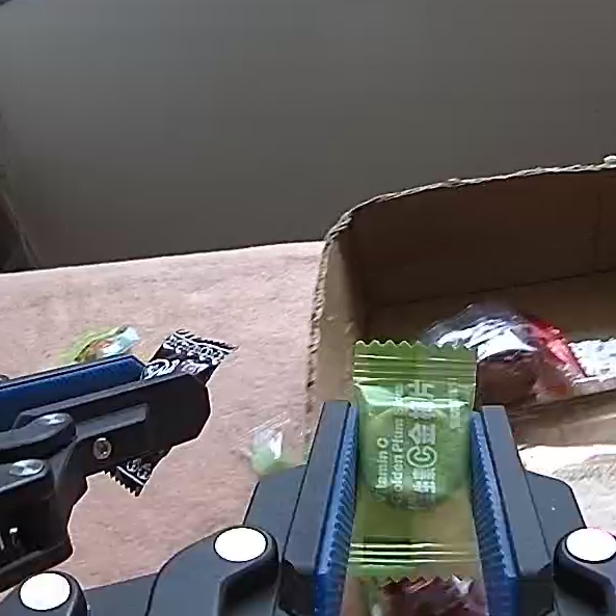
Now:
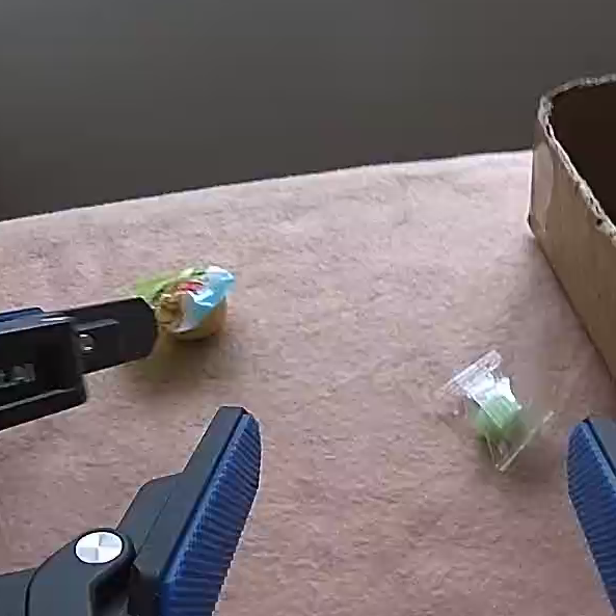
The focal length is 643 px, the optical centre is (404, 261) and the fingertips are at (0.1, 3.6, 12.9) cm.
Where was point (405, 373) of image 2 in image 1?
[231, 420]
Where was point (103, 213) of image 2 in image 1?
[80, 274]
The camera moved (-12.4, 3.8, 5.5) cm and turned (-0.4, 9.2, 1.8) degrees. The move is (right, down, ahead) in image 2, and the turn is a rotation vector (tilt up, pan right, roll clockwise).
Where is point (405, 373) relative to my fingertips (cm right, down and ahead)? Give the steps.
In image 1: (231, 420)
Lens distortion: small
Without the rotation = (231, 420) rotated by (0.4, -9.2, -1.8) degrees = (120, 432)
Parallax in x = 120 − 405 = -285 px
Pixels from centre = 120 − 404 = -284 px
Depth = (focal length × move right − pixels from centre × move ahead) / parallax = (643 × (-12.4) − (-284) × 5.5) / (-285) = (-7973.2 − (-1562)) / (-285) = -6411.2 / (-285) = 22.5 cm
Right of the camera = (x − centre x) × depth / focal length = (405 − 404) × 22.5 / 643 = 0.0 cm
Down from the camera = (y − centre y) × depth / focal length = (373 − 261) × 22.5 / 643 = 3.9 cm
Offset = (right, down, depth) − fingertips = (0.0, 3.9, 22.5) − (0.1, 3.6, 12.9) = (-0.1, 0.3, 9.6) cm
Would closing now pinch that exact spot? no
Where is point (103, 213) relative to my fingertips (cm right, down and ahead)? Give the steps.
In image 1: (80, 274)
Lens distortion: too large to triangulate
Depth ≈ 29.5 cm
Right of the camera ≈ -15.1 cm
Down from the camera ≈ -2.4 cm
Offset = (right, down, depth) − fingertips = (-15.1, -2.4, 29.5) − (0.1, 3.6, 12.9) = (-15.2, -6.0, 16.6) cm
Would closing now pinch that exact spot? no
